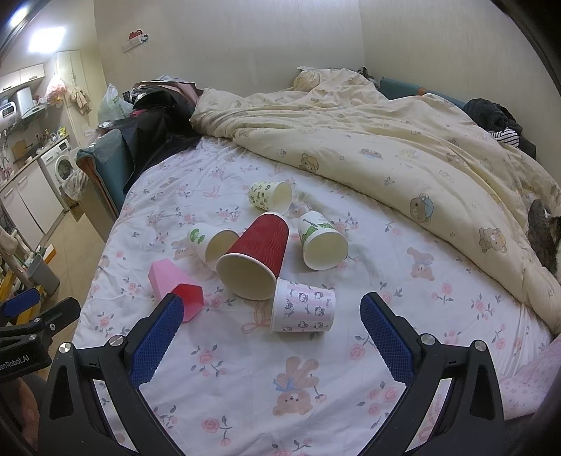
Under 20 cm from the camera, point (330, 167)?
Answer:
no
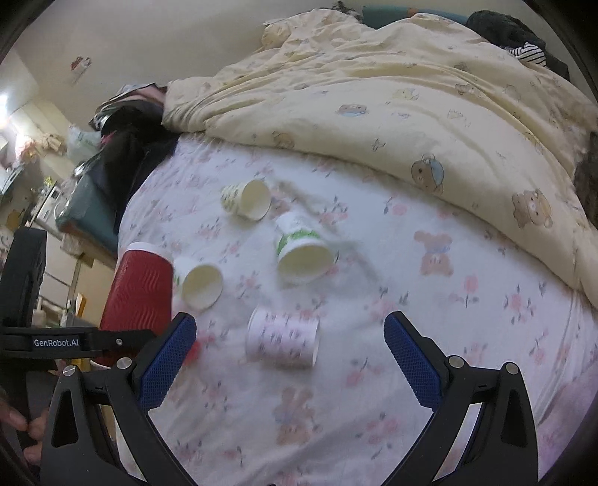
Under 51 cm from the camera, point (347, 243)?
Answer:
yes
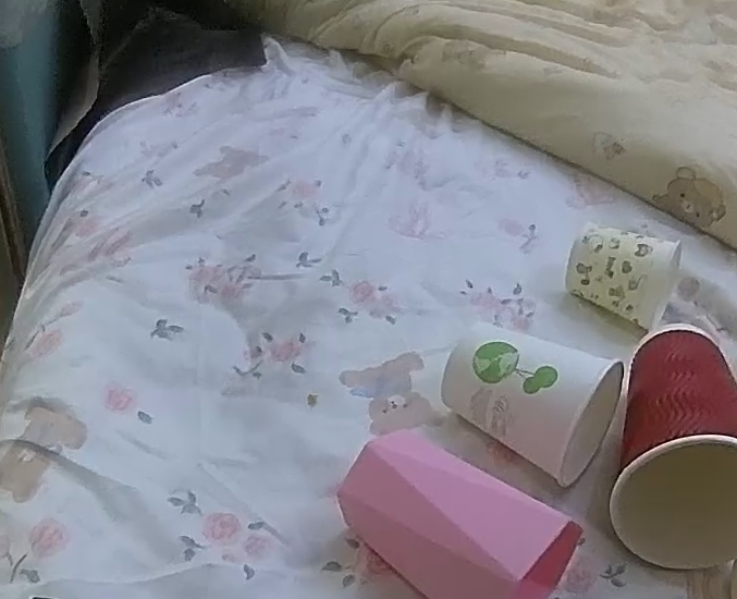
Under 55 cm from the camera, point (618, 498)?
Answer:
yes
